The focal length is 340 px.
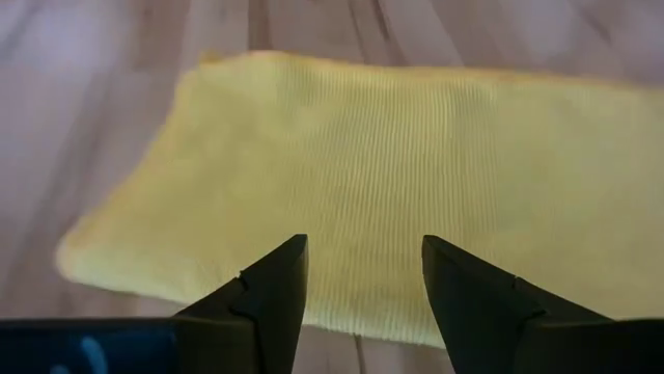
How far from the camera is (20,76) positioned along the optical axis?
21.7cm

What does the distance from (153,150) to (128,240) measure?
52mm

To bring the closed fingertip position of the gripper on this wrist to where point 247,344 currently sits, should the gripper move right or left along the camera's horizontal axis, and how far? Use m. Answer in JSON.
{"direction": "left", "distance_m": 0.024}

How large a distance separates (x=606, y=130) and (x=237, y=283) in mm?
190

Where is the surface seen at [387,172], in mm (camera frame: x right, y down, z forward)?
(25, -8, 160)

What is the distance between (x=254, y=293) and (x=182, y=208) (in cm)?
10.6

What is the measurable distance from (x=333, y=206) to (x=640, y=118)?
16.3cm

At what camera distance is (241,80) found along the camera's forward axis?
18.6 cm

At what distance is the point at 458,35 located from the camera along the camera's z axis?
214mm

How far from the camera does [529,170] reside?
0.514 ft

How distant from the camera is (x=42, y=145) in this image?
0.183m

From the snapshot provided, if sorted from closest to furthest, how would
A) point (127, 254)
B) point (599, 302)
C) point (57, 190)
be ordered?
1. point (599, 302)
2. point (127, 254)
3. point (57, 190)

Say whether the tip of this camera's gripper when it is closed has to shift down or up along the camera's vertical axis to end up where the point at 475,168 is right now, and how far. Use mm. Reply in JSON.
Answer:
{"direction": "up", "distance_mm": 29}

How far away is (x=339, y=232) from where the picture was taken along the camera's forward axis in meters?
0.146

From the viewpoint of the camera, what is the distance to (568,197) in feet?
0.484

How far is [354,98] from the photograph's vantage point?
0.183 metres

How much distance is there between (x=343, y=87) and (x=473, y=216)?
9.5cm

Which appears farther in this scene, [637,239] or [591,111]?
[591,111]

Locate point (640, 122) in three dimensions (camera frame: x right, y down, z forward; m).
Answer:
(0.155, -0.034, 0.168)

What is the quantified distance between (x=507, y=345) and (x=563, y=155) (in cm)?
13.3

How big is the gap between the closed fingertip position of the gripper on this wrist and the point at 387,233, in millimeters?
37

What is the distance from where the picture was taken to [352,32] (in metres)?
0.221

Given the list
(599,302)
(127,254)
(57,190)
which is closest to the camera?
(599,302)

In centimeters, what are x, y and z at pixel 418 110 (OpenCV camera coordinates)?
(4.4, -4.2, 17.7)

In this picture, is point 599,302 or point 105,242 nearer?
point 599,302

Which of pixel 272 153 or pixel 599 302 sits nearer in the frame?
pixel 599 302

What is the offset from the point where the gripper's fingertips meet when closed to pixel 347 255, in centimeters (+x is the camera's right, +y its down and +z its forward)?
(-0.5, 0.8, 3.0)
